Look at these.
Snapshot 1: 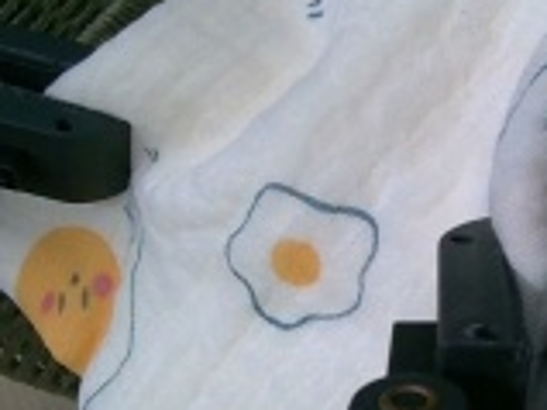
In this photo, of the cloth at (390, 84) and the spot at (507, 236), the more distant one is the cloth at (390, 84).
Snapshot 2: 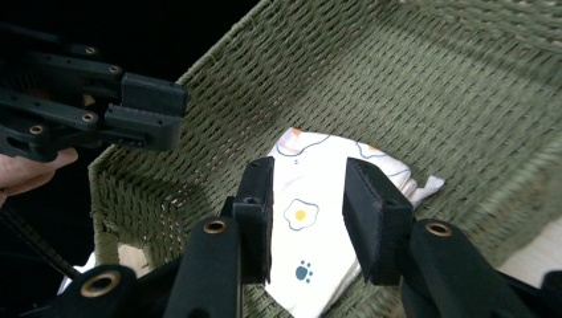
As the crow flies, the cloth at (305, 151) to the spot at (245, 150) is 10.5cm.
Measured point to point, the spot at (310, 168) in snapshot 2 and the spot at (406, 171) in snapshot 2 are 8.2cm apart.
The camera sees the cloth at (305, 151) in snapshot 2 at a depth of 27.6cm.
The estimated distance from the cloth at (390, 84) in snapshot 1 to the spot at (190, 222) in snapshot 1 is 4.7cm.
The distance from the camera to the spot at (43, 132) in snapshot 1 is 16.2cm.
